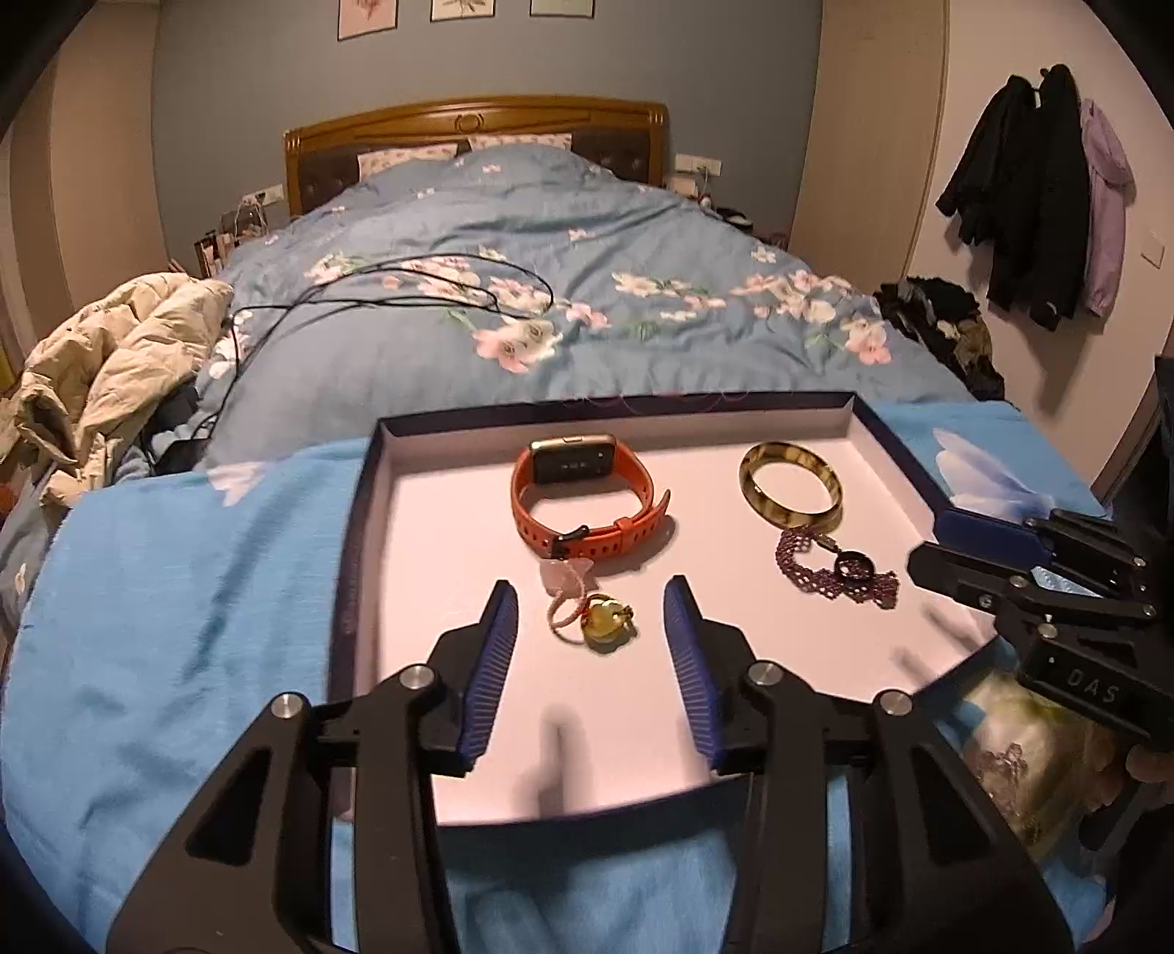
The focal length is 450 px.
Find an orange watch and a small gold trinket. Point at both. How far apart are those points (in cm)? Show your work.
Orange watch: at (593, 455), depth ≈ 22.1 cm
Small gold trinket: at (605, 621), depth ≈ 16.5 cm
Gap across the image ≈ 6.5 cm
Depth gap = 22.1 - 16.5 = 5.6 cm
Total distance = sqrt(gap across the image^2 + depth gap^2) = sqrt(6.5^2 + 5.6^2) = 8.6 cm
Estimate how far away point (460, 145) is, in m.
1.53
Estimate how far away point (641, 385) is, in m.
0.47
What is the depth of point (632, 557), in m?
0.20
